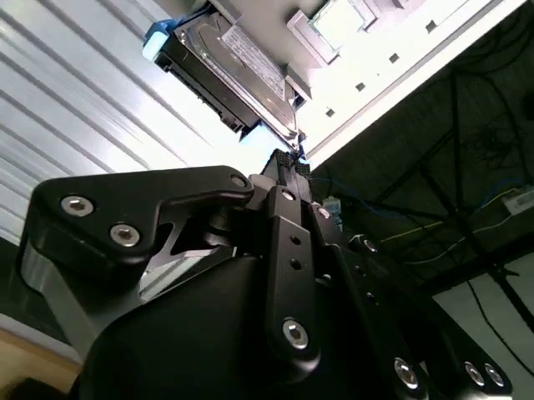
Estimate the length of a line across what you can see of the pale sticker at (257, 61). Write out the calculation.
True size ≈ 6.0 cm
Edges: (227, 31), (283, 87)
Size in pixels = sqrt((283 - 227)^2 + (87 - 31)^2) = 79 px
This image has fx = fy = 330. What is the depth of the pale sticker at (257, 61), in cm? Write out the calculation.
Depth = focal length * true size / size in pixels = 330 * 6.0 / 79 = 25.1 cm
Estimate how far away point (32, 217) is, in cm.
6.8
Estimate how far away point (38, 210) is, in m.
0.067
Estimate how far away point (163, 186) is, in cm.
9.1
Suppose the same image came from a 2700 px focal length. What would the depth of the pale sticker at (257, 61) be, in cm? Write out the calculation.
Depth = focal length * true size / size in pixels = 2700 * 6.0 / 79 = 205.1 cm
